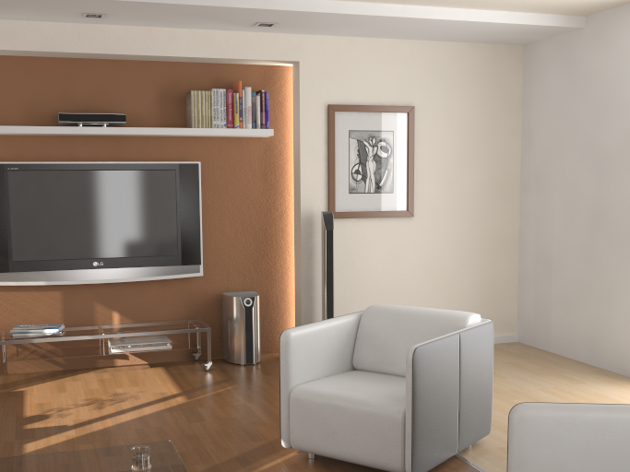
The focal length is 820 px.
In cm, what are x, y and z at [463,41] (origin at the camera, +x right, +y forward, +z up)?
(119, 671, 157)

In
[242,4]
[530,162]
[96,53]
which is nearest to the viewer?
[242,4]

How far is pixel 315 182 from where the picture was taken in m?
6.42

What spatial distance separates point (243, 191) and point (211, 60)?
1028 mm

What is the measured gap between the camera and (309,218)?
642 cm

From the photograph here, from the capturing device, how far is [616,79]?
5896 millimetres

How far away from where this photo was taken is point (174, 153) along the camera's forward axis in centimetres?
629

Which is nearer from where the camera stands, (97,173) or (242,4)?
(242,4)

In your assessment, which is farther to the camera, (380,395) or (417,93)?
(417,93)

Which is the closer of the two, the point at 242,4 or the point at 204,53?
the point at 242,4

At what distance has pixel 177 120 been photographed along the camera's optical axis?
629 centimetres

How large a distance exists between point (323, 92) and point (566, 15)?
73.7 inches

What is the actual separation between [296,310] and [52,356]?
6.33ft

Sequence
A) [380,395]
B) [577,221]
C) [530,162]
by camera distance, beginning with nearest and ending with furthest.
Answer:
[380,395], [577,221], [530,162]

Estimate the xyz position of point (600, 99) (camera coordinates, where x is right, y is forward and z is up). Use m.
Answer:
(2.07, 6.06, 0.99)

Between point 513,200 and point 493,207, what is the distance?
0.64 ft

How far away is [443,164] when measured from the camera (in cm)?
678

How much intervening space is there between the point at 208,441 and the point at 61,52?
3006mm

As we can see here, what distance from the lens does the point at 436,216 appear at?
22.3ft

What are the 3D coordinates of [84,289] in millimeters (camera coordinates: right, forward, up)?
(-1741, 6123, -407)

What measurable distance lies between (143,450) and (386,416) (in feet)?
3.74

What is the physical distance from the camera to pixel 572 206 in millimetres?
6379

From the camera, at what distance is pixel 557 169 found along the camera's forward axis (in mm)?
6550
